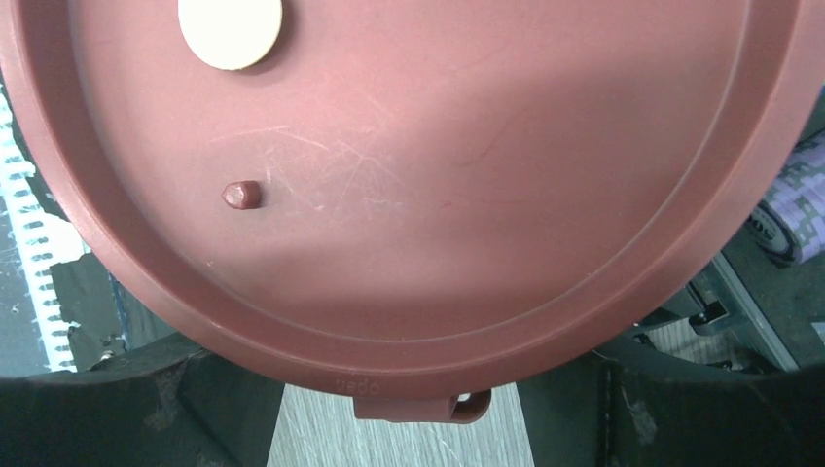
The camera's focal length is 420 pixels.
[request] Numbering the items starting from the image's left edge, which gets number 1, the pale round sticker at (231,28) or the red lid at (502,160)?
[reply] the pale round sticker
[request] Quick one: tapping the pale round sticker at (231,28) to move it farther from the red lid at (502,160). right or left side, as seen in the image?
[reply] right
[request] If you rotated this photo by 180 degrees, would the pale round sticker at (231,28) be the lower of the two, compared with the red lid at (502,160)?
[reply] yes
